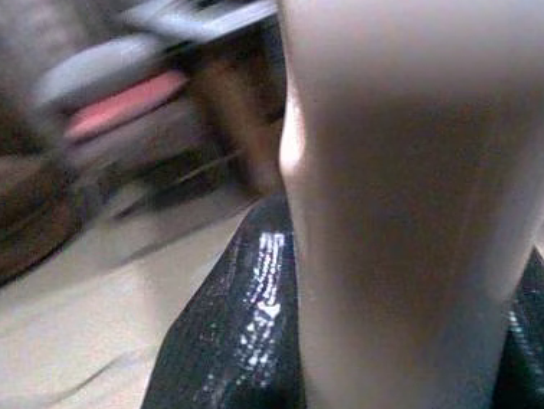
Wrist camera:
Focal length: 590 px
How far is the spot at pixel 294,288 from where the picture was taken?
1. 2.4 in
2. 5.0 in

1

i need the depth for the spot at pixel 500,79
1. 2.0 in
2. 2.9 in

1

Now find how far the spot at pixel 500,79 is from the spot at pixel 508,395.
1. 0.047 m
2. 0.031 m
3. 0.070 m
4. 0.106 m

2

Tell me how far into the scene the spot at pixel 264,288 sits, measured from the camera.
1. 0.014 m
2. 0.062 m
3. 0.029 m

2

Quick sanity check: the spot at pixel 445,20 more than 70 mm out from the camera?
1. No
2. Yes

1

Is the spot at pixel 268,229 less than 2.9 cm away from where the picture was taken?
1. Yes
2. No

2

